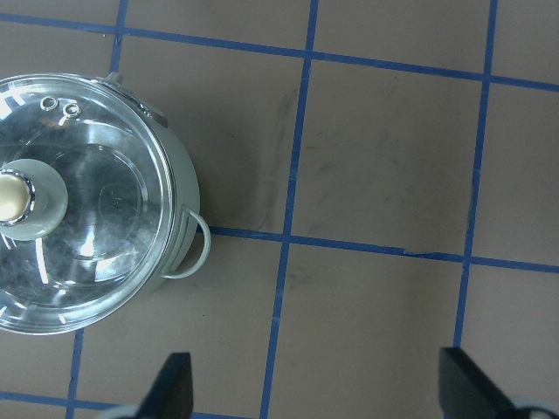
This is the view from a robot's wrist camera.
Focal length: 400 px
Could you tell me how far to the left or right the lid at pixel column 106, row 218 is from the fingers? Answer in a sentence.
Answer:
The TCP must translate sideways to align with the lid at pixel column 106, row 218, by 21 cm left.
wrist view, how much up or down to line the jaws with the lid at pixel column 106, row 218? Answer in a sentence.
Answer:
The TCP, moving up or down in the tool frame to center on the lid at pixel column 106, row 218, needs to go 2 cm up.
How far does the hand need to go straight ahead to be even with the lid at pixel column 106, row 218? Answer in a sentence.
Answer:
Along the tool axis, the lid at pixel column 106, row 218 sits beyond the tool tip by 29 cm.
